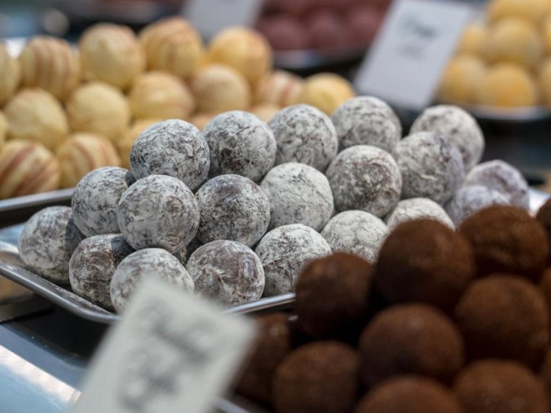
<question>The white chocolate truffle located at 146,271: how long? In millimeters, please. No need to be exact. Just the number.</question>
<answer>25</answer>
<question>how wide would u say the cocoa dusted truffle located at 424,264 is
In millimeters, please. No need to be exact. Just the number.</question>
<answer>28</answer>
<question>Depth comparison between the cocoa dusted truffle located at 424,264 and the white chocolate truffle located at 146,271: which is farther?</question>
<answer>white chocolate truffle</answer>
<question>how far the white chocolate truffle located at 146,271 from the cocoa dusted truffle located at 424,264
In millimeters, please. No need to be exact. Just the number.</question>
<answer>106</answer>
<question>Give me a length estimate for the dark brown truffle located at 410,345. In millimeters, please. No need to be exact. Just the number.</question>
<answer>28</answer>
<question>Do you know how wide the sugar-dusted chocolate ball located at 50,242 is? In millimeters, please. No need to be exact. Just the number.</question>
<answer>27</answer>
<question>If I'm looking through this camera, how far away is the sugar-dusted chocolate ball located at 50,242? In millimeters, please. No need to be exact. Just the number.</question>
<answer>468</answer>
